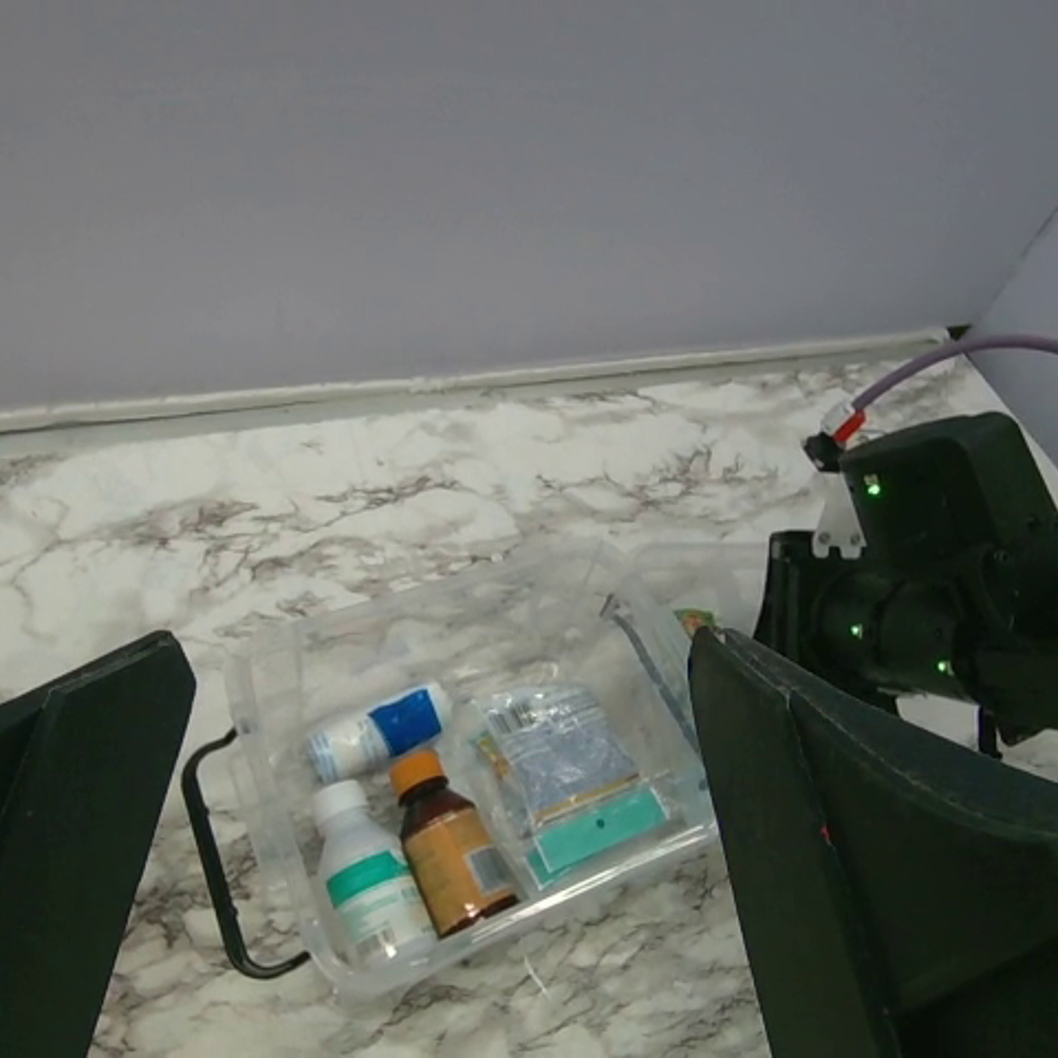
Relative to the black handle, is the brown bottle at (x=459, y=869) on the left or the right in the image? -> right
Suppose the fingers open to 24 millimeters. Is the brown bottle at (x=459, y=869) too wide to slip between them? (yes/no) -> yes
In the wrist camera's frame, what's the left/right, up/down and forward/back translation from the white bottle at (x=366, y=876) to the black handle at (x=214, y=871)? -> left 73 millimeters, up 4 millimeters, back 6 millimeters
